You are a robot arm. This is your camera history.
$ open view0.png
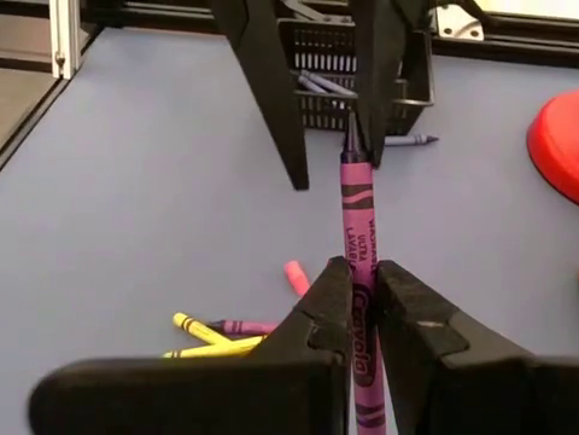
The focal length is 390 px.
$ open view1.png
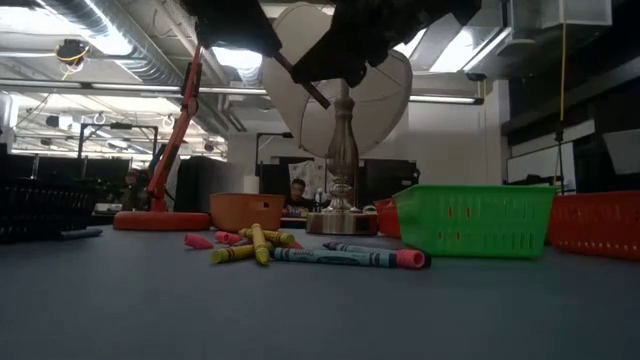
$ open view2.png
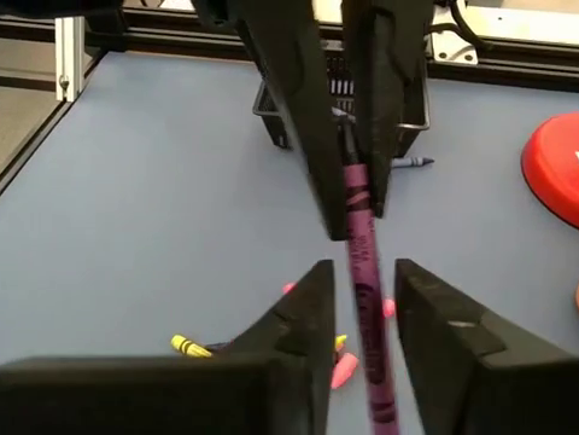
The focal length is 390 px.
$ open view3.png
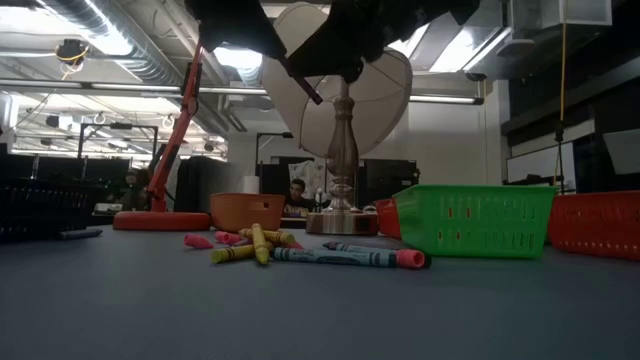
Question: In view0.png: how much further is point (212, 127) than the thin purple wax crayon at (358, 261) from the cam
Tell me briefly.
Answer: by 293 millimeters

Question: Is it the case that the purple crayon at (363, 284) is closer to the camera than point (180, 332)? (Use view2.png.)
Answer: Yes

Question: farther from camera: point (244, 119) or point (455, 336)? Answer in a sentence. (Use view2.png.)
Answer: That's point (244, 119).

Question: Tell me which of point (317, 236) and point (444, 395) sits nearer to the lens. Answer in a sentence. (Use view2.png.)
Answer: Point (444, 395) is closer to the camera.

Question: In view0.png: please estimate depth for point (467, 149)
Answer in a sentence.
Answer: It's 358 millimeters away.

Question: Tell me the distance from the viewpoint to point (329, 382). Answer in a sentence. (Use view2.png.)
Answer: Its depth is about 87 millimeters.

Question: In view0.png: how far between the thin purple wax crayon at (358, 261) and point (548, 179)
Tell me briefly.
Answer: roughly 316 millimeters

